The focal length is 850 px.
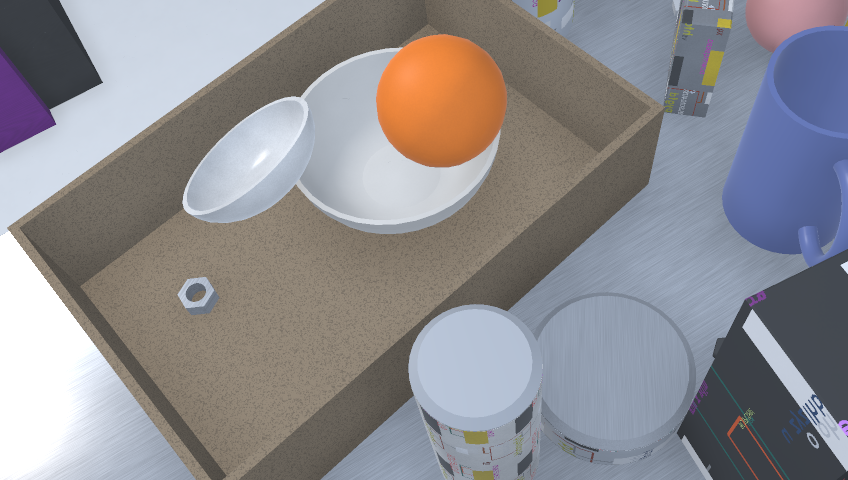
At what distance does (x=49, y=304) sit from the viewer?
52.4cm

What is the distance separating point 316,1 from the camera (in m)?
1.947

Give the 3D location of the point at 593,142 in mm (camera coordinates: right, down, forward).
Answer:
(105, -60, 527)

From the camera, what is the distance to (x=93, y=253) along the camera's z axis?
1.686 ft

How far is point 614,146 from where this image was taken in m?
0.446

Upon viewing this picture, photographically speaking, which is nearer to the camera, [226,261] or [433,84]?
[433,84]

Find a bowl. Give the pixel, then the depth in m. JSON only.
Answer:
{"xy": [252, 162], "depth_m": 0.501}

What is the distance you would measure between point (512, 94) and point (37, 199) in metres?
1.469

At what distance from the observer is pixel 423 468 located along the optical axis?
0.449 metres

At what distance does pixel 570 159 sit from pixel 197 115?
8.94 inches

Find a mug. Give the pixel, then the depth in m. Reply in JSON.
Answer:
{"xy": [796, 154], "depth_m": 0.414}

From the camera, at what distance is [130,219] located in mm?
517

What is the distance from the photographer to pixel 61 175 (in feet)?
5.839

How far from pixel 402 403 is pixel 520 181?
0.514 ft

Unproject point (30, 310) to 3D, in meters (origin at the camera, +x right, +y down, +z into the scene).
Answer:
(-0.241, 0.043, 0.523)

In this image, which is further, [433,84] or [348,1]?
[348,1]

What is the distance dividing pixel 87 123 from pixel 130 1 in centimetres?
35.7

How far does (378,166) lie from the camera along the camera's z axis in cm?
53.9

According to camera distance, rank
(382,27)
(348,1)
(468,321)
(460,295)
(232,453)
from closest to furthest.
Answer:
(468,321) < (460,295) < (232,453) < (348,1) < (382,27)
